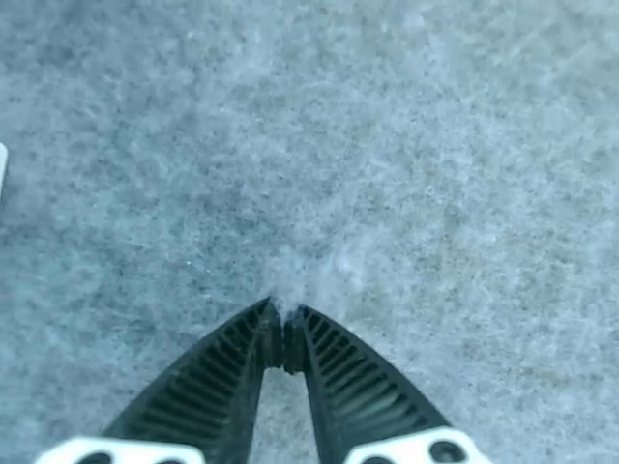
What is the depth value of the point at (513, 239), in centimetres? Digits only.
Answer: 14
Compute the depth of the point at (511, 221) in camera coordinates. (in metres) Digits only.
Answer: 0.14
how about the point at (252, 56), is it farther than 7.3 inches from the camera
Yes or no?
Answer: no
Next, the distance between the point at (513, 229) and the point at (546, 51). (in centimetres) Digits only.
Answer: 6
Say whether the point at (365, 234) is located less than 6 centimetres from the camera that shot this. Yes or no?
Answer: no
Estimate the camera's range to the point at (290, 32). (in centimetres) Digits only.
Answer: 13
